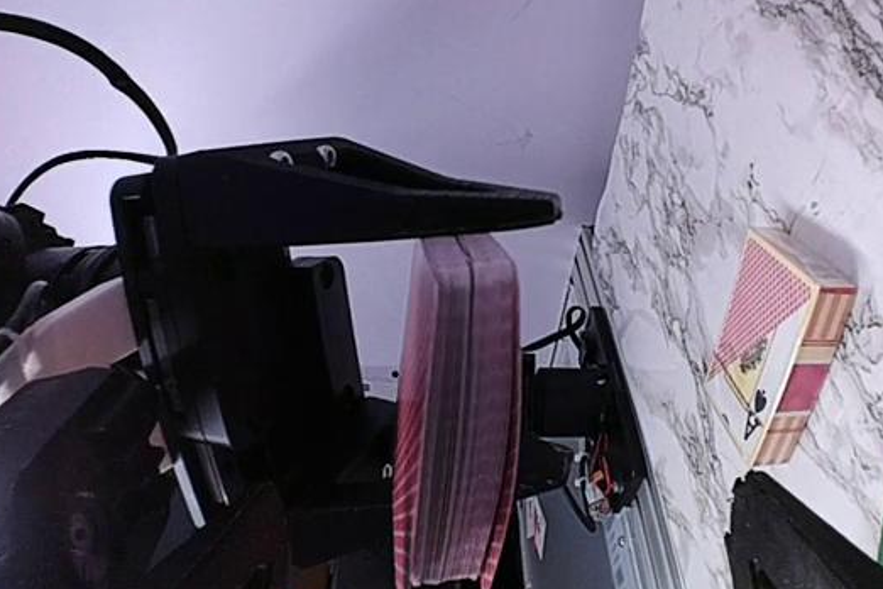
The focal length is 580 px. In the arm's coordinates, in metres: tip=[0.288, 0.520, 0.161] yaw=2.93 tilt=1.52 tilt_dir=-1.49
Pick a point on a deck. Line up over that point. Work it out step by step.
Deck: pixel (460, 413)
Where the gripper would land: (511, 517)
Offset right in the image ≈ 0.018 m (as if seen from straight overhead; perspective puts the point's pixel left of the landing spot)
Offset up in the image ≈ 0.011 m
Image right, in the arm's axes = (cos(yaw), sin(yaw)) = (cos(2.93), sin(2.93)) = (-0.978, 0.210)
Image up, in the arm's axes = (-sin(yaw), cos(yaw)) = (-0.210, -0.978)
Move = offset right × image right + offset up × image up = 0.018 × (-0.978, 0.210) + 0.011 × (-0.210, -0.978) = (-0.020, -0.007) m
Target = tip + move = (0.288, 0.520) + (-0.020, -0.007) = (0.268, 0.513) m
Distance to move = √((-0.020)² + (-0.007)²) = 0.021 m
Lined up before moving (within 0.02 m)? 0.021 ≥ 0.02, so no
